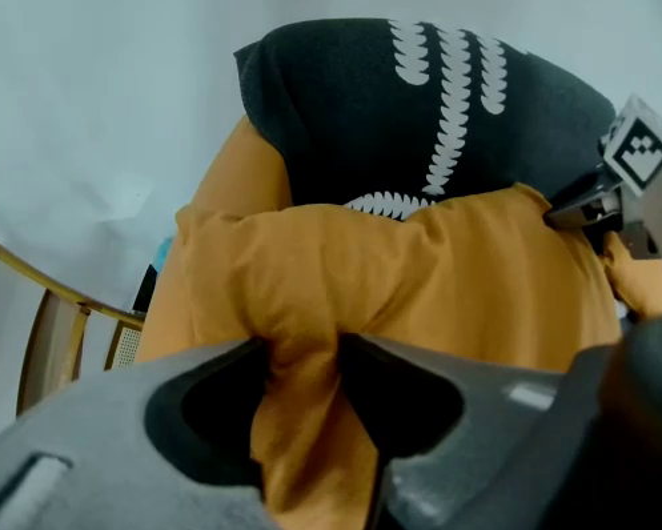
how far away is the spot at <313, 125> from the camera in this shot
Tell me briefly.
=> Somewhere near 23.0 centimetres.
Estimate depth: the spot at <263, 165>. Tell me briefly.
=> Roughly 19.8 centimetres from the viewpoint.
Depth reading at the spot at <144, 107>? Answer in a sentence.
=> I'd estimate 20.8 centimetres.
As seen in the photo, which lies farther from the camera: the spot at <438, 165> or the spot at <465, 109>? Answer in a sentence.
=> The spot at <438, 165> is the more distant one.
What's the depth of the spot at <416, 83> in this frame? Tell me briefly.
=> About 19.2 centimetres.
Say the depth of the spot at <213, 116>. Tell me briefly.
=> Roughly 26.6 centimetres.
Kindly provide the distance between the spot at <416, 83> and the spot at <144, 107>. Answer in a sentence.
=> I get 46.5 centimetres.
